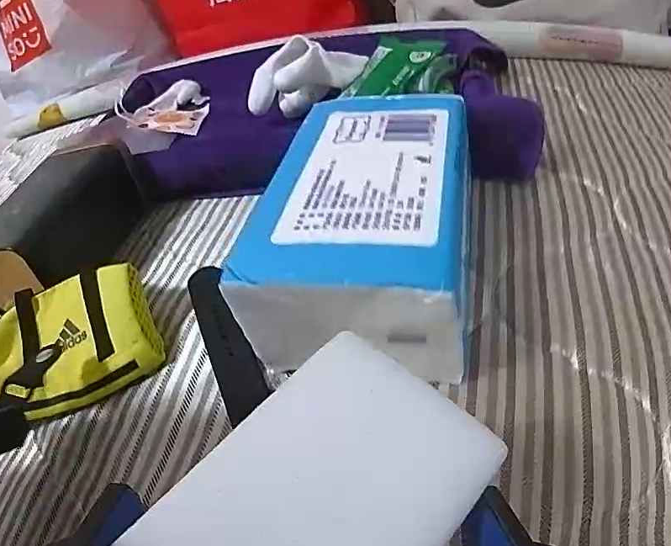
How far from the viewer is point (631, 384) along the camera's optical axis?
0.625 ft

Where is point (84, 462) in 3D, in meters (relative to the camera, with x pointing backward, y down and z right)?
(-0.213, 0.087, -0.120)

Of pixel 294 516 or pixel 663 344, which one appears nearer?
pixel 294 516

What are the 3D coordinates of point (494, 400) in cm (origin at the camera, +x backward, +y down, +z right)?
(-19.8, 5.0, 6.5)

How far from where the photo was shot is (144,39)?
0.577 m

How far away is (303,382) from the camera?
0.115m

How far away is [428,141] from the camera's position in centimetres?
23.9

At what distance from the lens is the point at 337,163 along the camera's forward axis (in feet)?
0.776

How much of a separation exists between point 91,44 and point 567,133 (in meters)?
0.528

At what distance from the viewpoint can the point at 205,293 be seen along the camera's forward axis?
278 millimetres

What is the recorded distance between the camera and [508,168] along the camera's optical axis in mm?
299

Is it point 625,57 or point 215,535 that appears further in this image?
point 625,57

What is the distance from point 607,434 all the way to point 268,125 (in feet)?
1.095

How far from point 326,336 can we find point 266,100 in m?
0.251

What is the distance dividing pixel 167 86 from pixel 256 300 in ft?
1.328

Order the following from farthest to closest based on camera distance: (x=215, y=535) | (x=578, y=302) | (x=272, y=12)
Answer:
(x=272, y=12) → (x=578, y=302) → (x=215, y=535)

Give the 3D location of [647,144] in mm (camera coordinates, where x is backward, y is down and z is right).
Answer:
(-321, -102, 227)

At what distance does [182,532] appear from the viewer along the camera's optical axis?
0.287 feet

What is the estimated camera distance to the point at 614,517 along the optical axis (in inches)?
6.02

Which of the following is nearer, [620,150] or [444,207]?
[444,207]

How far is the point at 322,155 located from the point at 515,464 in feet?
0.532

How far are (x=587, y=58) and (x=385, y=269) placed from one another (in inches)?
15.75

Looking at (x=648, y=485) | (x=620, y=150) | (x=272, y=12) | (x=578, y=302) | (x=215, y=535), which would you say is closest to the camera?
(x=215, y=535)
